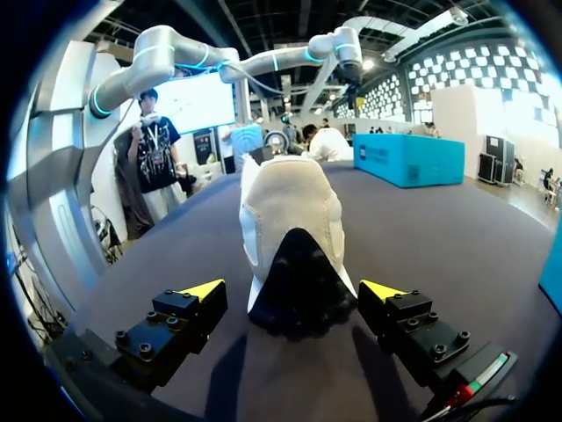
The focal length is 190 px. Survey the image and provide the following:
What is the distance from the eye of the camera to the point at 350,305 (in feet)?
0.428

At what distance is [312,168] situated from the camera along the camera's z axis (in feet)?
0.338

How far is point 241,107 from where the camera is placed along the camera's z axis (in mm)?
4173

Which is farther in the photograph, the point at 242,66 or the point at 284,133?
the point at 284,133

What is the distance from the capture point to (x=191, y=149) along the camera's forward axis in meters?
4.175

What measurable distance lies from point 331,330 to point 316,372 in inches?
1.50

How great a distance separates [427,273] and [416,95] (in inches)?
285.61

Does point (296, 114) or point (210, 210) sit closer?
point (210, 210)

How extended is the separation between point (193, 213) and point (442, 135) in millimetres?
6379

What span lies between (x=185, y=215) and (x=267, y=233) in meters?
0.394

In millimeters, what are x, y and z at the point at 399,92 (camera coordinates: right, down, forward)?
(3967, -4588, 4883)

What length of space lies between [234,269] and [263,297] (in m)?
0.099

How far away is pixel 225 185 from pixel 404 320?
701 mm

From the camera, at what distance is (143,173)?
1.135 m

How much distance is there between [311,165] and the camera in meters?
0.103

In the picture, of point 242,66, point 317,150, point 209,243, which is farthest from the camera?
point 317,150

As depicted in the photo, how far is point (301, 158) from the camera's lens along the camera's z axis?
103 millimetres

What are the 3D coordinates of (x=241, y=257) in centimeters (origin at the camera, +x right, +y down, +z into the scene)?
(-6.8, 5.3, 23.0)

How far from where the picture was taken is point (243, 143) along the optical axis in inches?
119.41

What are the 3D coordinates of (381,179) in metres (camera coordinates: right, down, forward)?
(0.266, -0.110, 0.506)

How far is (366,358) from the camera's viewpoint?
9.3 cm

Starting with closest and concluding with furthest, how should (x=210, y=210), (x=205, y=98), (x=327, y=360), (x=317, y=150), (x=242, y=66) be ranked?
(x=327, y=360) → (x=210, y=210) → (x=242, y=66) → (x=205, y=98) → (x=317, y=150)
